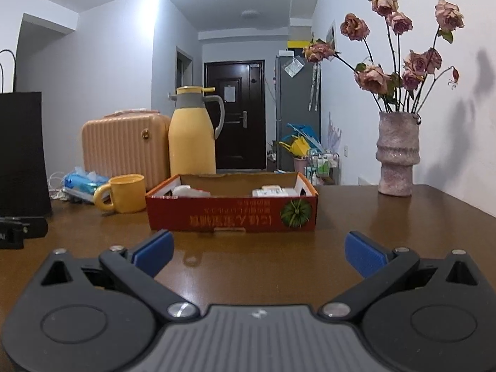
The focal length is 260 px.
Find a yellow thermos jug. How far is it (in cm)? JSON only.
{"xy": [191, 131], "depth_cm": 72.3}
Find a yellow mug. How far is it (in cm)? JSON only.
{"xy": [123, 193], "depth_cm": 57.4}
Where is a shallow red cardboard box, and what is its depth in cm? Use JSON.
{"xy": [231, 216], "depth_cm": 48.4}
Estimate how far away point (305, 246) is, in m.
0.430
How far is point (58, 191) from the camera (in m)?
0.693
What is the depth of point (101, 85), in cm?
280.2
